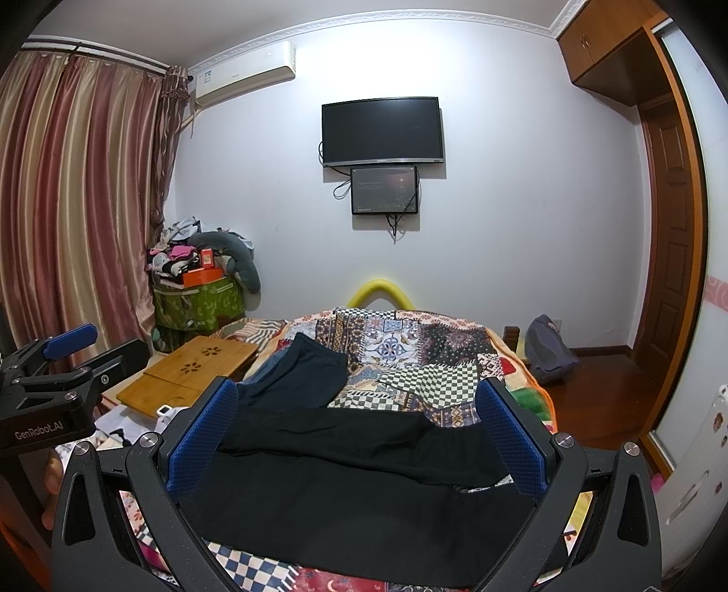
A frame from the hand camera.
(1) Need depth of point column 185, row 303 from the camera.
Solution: Its depth is about 62.3 inches.
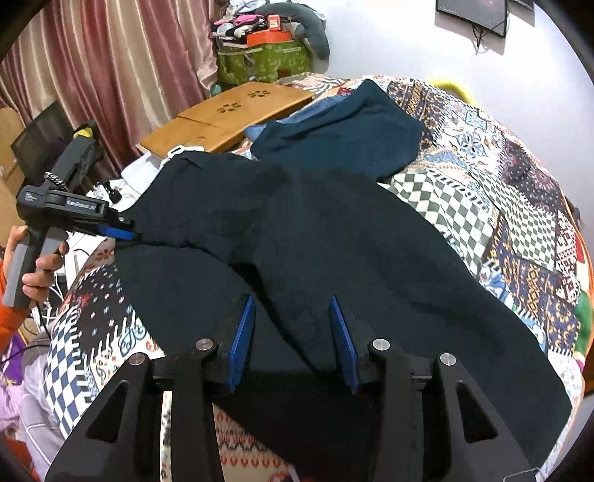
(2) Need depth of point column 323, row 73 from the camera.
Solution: Its depth is about 52.5 inches.
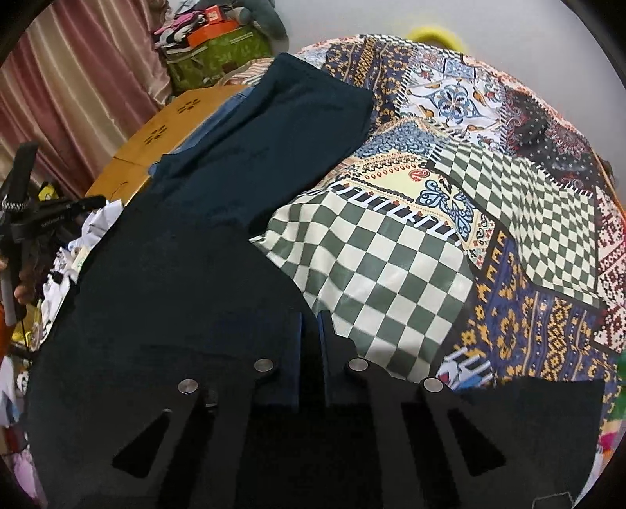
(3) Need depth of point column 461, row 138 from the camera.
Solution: Its depth is about 10.7 inches.
